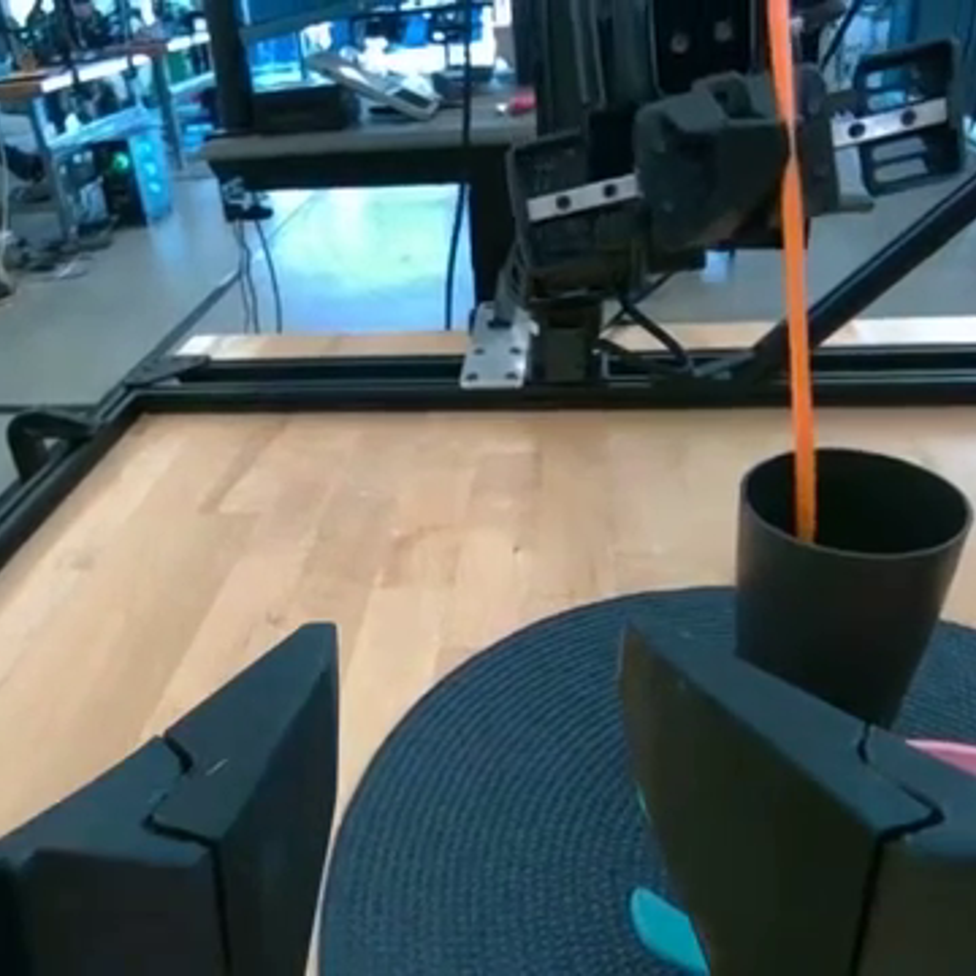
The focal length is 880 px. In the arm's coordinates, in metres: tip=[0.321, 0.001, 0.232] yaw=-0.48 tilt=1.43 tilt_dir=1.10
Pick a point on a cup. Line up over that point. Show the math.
Cup: pixel (847, 611)
Where the gripper would land: below the image
Error right in the image ≈ 0.138 m
Error up in the image ≈ 0.159 m
Image right, in the arm's axes = (cos(yaw), sin(yaw)) = (cos(-0.48), sin(-0.48)) = (0.887, -0.462)
Image up, in the arm's axes = (-sin(yaw), cos(yaw)) = (0.462, 0.887)
Move = error right · image right + error up · image up = 0.138 · (0.887, -0.462) + 0.159 · (0.462, 0.887) = (0.196, 0.077) m
Goal = tip + move = (0.321, 0.001) + (0.196, 0.077) = (0.517, 0.078) m
Distance to move = √(0.196² + 0.077²) = 0.211 m
Lined up before moving (within 0.02 m)? 0.211 ≥ 0.02, so no
